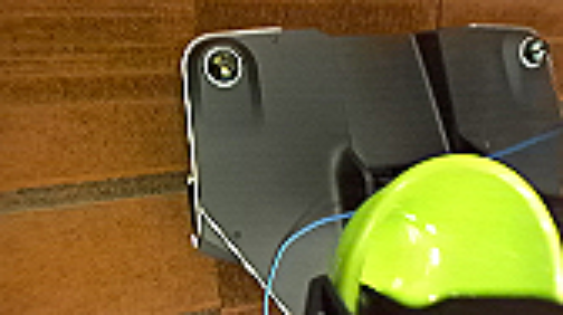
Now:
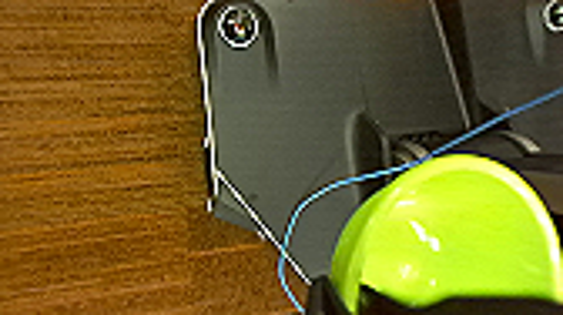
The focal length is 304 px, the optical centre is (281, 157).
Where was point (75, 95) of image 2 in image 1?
out of view
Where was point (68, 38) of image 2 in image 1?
out of view
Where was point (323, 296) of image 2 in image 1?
on the gripper
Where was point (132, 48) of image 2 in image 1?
out of view
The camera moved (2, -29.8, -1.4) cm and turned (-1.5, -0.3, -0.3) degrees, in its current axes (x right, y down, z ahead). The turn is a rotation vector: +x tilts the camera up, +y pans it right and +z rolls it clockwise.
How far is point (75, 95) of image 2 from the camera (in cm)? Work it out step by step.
In image 1: out of view, so can't triangulate
Depth: about 67.5 cm
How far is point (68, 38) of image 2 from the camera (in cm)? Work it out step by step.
In image 1: out of view, so can't triangulate
Depth: about 66.0 cm
